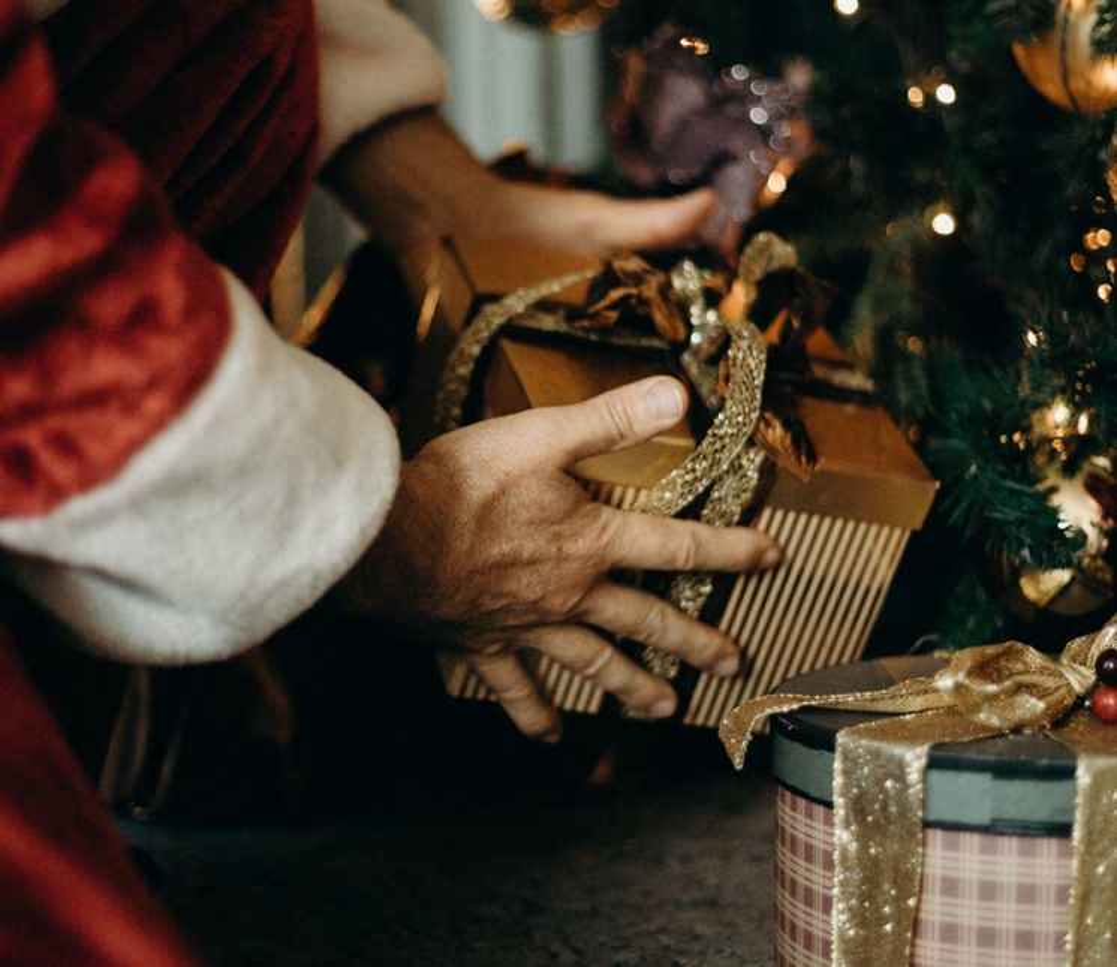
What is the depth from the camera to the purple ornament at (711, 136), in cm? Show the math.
Edge pixels: (699, 40), (701, 237)
Actual span across the view: about 19.7 cm
Span in the image = sqrt((701 - 699)^2 + (237 - 40)^2) = 197 px
Focal length: about 1080 px
Depth = focal length * actual span / span in the image = 1080 * 19.7 / 197 = 108.0 cm
